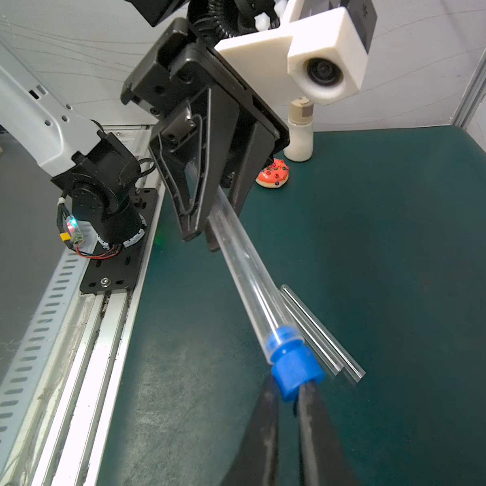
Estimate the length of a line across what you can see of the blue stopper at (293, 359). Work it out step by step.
True span ≈ 1.5 cm
Opposite edges: (272, 372), (311, 349)
Span in the image = √((311 − 272)² + (372 − 349)²) = 45 px
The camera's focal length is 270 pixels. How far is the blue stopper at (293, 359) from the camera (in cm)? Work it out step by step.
Depth = focal length × true span ÷ span in the image = 270 × 1.5 ÷ 45 = 9.0 cm
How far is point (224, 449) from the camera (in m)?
0.284
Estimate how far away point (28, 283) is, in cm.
39.0
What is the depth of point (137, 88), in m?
0.182
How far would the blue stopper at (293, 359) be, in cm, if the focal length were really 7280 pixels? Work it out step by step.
Depth = focal length × true span ÷ span in the image = 7280 × 1.5 ÷ 45 = 242.7 cm
